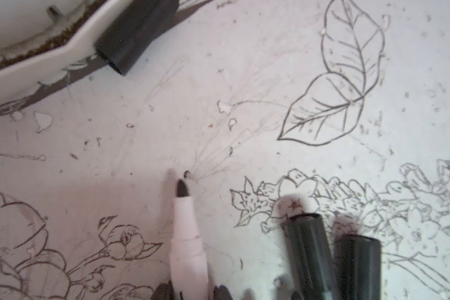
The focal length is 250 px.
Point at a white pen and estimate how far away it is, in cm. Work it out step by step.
Position in the image: (187, 256)
Endpoints: (171, 282), (208, 279)
Size in pixels = sqrt((208 - 171)^2 + (282 - 279)^2) = 37 px
Actual size ≈ 1.3 cm
Depth = focal length * actual size / size in pixels = 250 * 1.3 / 37 = 8.8 cm
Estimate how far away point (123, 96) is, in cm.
9.9
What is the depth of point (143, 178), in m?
0.099
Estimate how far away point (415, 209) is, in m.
0.106
